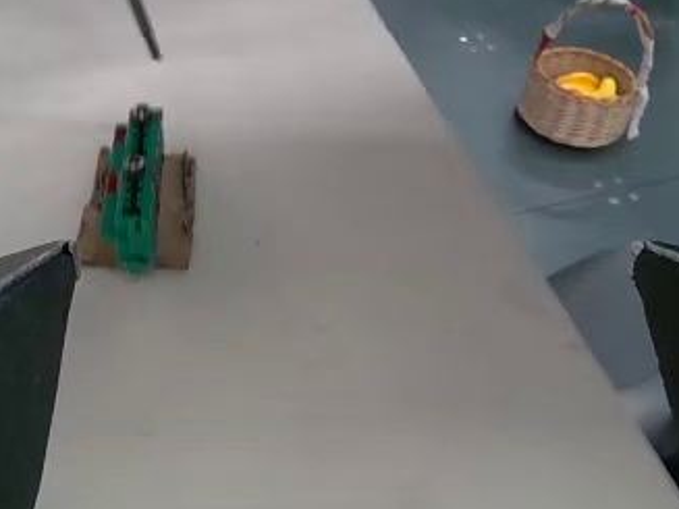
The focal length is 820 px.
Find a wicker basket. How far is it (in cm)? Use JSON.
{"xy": [567, 117], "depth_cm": 134.7}
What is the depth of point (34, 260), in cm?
8.6
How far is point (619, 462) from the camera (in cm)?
16.2
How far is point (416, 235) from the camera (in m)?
0.20
